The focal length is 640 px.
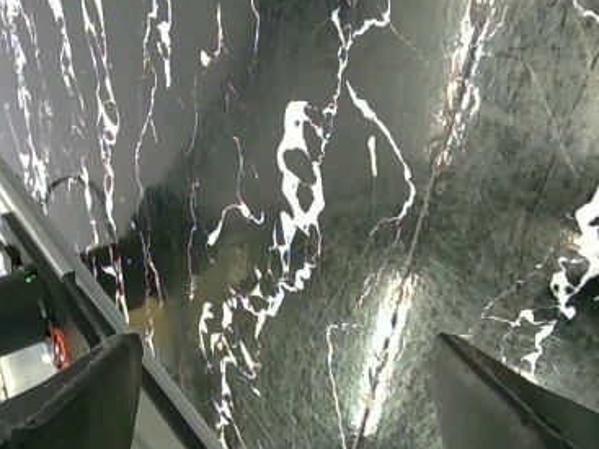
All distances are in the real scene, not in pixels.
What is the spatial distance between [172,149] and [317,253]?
100 mm

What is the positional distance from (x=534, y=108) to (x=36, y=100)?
1.207 feet

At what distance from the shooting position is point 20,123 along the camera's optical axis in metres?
0.475

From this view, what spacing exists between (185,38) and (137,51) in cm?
4.5

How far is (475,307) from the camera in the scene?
0.166 metres

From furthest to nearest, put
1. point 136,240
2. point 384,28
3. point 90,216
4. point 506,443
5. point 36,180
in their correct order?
1. point 36,180
2. point 90,216
3. point 136,240
4. point 384,28
5. point 506,443

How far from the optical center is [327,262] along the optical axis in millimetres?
213

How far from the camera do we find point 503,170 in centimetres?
14.9

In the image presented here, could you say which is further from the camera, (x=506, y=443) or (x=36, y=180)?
(x=36, y=180)

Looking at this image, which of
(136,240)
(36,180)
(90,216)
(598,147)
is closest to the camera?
(598,147)

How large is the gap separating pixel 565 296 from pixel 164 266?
0.225 meters

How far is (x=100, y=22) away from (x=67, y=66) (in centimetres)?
6.5

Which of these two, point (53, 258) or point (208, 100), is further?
point (53, 258)

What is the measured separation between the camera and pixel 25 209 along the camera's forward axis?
54.0 centimetres

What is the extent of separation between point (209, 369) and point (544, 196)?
21.6cm

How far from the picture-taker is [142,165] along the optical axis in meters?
0.314

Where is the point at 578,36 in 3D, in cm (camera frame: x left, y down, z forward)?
(-5.5, -3.7, 12.7)

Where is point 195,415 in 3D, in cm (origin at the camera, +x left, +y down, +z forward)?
(5.9, 10.8, 35.4)

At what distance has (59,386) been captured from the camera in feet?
0.346

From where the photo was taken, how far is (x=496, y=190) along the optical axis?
0.497 feet

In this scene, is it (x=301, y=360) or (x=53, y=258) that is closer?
(x=301, y=360)

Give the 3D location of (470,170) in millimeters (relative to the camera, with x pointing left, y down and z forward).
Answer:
(-41, -13, 156)

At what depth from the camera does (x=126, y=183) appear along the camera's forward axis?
336mm
